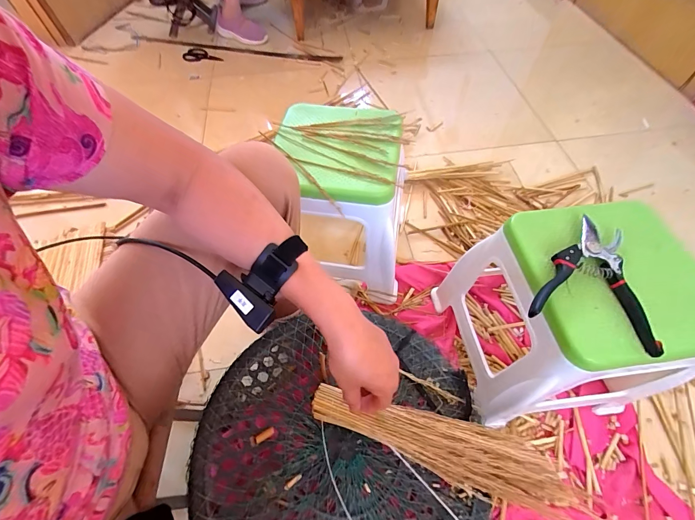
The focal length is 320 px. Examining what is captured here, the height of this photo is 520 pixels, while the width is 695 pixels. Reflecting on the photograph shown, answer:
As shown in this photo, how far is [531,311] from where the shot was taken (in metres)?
0.402

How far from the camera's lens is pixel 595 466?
1.928 ft

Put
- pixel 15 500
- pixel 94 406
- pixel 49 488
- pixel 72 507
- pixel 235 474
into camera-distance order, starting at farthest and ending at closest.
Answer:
pixel 235 474
pixel 94 406
pixel 72 507
pixel 49 488
pixel 15 500

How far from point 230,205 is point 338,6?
6.483ft

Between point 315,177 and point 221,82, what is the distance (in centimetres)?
101.3

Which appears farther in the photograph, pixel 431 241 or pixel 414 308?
pixel 431 241

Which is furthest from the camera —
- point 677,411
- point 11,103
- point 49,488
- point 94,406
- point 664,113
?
point 664,113

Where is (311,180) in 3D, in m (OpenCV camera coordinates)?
(-0.061, -0.135, 0.547)

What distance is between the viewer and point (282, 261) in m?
0.306

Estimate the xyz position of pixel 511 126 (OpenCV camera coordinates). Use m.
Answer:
(0.547, -0.448, 1.076)

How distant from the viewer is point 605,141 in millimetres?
1061

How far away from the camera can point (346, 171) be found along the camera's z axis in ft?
1.840

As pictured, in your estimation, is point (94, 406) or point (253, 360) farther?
point (253, 360)

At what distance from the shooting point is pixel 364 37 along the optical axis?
1.518 m

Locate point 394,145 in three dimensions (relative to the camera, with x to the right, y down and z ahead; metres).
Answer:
(0.085, -0.207, 0.581)

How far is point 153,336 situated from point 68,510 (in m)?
0.163

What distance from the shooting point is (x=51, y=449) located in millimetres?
236

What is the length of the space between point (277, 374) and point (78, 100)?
0.379 m

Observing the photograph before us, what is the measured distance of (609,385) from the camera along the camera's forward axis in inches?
21.73

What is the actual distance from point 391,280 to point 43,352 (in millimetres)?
563

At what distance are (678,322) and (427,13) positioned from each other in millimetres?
1628

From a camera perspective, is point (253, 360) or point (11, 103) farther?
point (253, 360)

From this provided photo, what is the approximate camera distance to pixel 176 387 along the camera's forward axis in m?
0.441
